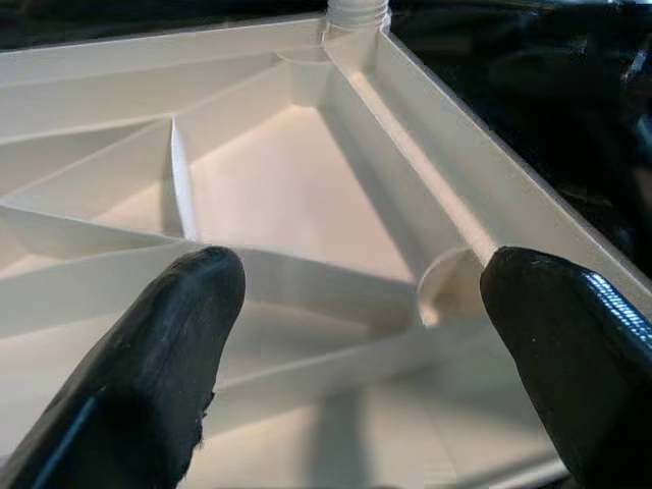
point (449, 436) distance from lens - 115 mm.
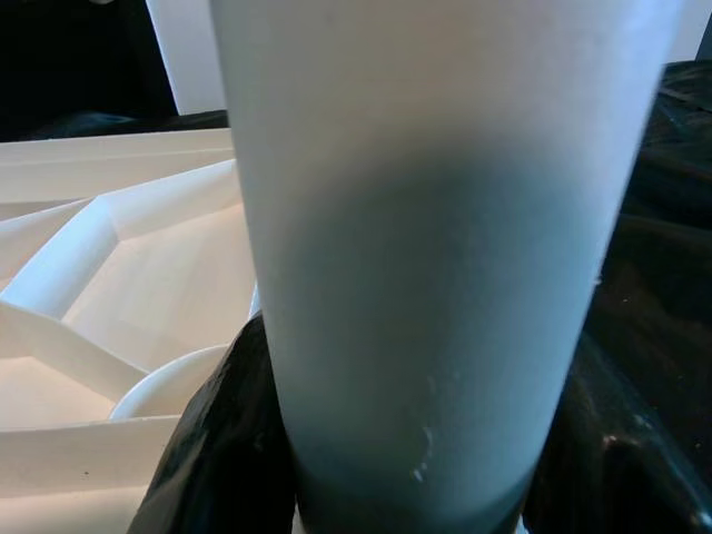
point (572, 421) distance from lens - 58 mm.
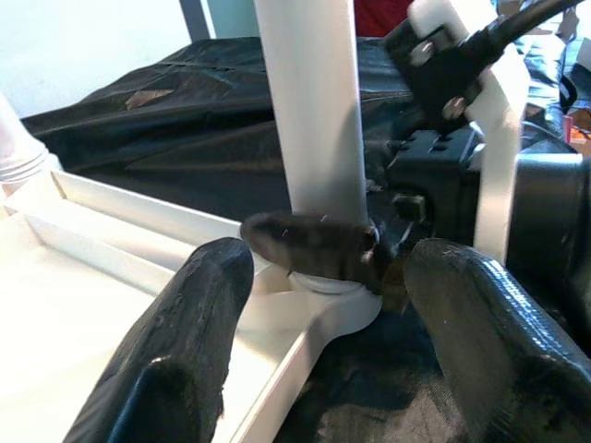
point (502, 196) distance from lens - 118 mm.
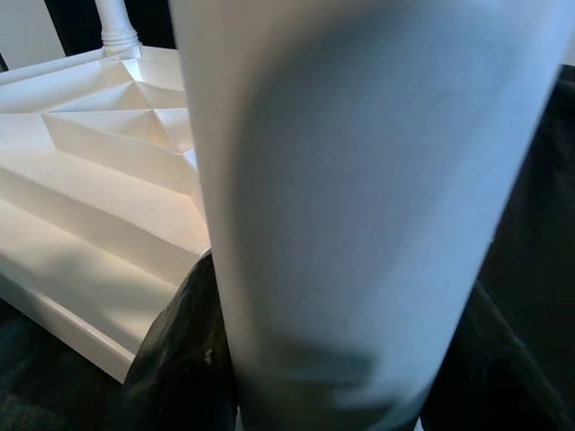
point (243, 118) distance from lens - 49 mm.
